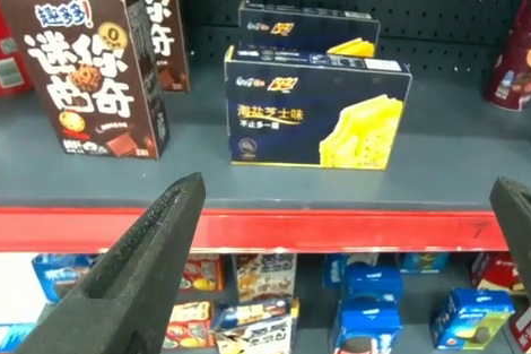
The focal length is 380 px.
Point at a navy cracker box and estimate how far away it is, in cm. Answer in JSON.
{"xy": [314, 103], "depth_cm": 33.5}
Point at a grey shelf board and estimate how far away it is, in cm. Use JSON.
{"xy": [466, 143], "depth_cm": 46.3}
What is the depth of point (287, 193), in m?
0.352
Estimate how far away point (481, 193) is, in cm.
39.4
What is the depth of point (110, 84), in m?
0.307
